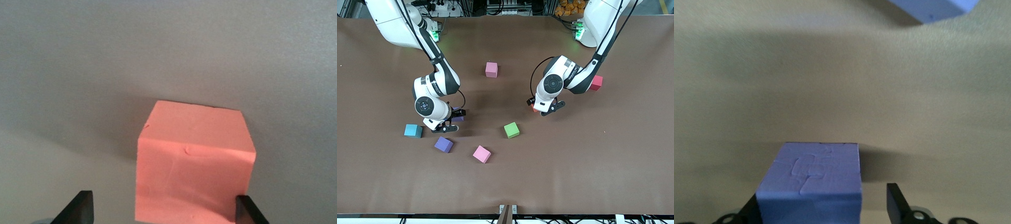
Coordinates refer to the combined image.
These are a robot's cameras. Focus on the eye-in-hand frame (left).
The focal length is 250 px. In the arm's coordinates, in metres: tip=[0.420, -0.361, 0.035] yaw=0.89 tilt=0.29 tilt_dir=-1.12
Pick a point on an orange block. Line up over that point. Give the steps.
Orange block: at (194, 166)
Going straight down, the gripper lands at: (165, 204)
Error right in the picture ~ 0.021 m
Error up in the picture ~ 0.040 m
Picture right, in the arm's axes = (cos(yaw), sin(yaw)) = (cos(0.89), sin(0.89)) = (0.629, 0.777)
Picture up, in the arm's axes = (-sin(yaw), cos(yaw)) = (-0.777, 0.629)
Move = error right * picture right + error up * picture up = 0.021 * (0.629, 0.777) + 0.040 * (-0.777, 0.629) = (-0.018, 0.041) m
New position = tip + move = (0.420, -0.361) + (-0.018, 0.041) = (0.402, -0.320) m
Distance to move = sqrt((-0.018)**2 + 0.041**2) = 0.045 m
Lined up already (within 0.02 m)? 0.045 >= 0.02, so no
